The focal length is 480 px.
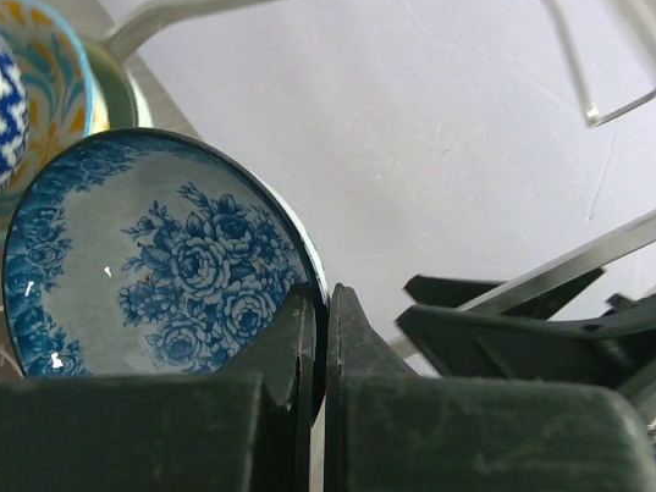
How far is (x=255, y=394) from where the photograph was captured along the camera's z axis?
0.037 meters

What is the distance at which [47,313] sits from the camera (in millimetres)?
176

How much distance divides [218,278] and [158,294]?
0.027m

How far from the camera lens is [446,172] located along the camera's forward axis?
0.560 m

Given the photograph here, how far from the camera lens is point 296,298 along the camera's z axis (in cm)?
12.8

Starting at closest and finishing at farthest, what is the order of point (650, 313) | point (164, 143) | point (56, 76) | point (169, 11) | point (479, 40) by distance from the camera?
point (164, 143) → point (650, 313) → point (56, 76) → point (169, 11) → point (479, 40)

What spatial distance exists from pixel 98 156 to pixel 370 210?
0.462m

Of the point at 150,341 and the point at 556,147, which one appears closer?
the point at 150,341

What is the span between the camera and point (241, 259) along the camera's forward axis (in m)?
0.164

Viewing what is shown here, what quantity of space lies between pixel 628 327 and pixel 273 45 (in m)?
0.475

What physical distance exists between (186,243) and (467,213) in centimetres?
46.1

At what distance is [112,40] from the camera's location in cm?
30.4

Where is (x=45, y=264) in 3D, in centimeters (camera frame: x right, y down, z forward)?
(-10.4, 0.7, 17.5)

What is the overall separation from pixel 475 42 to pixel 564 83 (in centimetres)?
10.3

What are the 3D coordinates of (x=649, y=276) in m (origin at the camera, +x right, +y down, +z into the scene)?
(0.377, 0.036, 0.558)

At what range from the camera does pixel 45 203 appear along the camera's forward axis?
0.540ft

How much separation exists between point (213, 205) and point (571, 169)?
48.7cm

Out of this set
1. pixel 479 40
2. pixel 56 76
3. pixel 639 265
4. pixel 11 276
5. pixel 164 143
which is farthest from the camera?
pixel 639 265

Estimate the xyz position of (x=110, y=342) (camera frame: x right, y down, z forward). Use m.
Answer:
(-0.082, 0.036, 0.179)

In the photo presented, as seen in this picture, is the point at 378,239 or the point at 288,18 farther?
the point at 378,239

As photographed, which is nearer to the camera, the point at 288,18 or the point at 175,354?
the point at 175,354

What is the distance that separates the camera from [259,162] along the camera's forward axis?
1.984 ft

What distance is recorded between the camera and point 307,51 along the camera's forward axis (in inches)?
21.18
